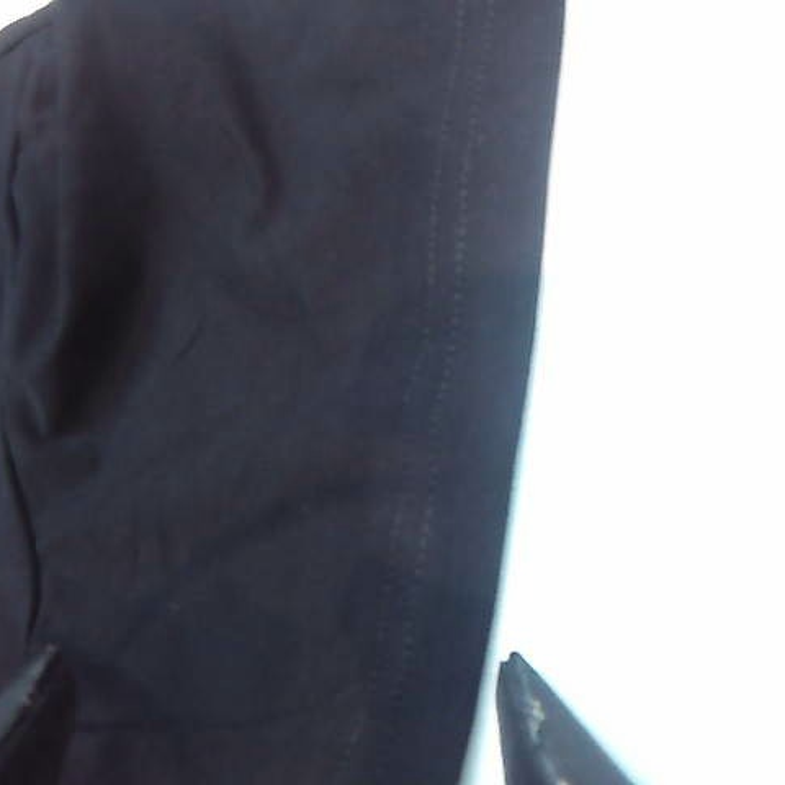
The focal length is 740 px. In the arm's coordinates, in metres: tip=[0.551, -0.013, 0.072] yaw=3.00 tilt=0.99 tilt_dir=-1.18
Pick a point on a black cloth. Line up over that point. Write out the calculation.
Black cloth: pixel (188, 262)
Where the gripper would land: (428, 662)
Error right in the image ≈ -0.066 m
Error up in the image ≈ 0.086 m
Image right, in the arm's axes = (cos(yaw), sin(yaw)) = (cos(3.00), sin(3.00)) = (-0.990, 0.141)
Image up, in the arm's axes = (-sin(yaw), cos(yaw)) = (-0.141, -0.990)
Move = error right × image right + error up × image up = -0.066 × (-0.990, 0.141) + 0.086 × (-0.141, -0.990) = (0.053, -0.094) m
Target = tip + move = (0.551, -0.013) + (0.053, -0.094) = (0.604, -0.107) m
Distance to move = √(0.053² + (-0.094)²) = 0.108 m
Already lined up (within 0.02 m)? 0.108 ≥ 0.02, so no
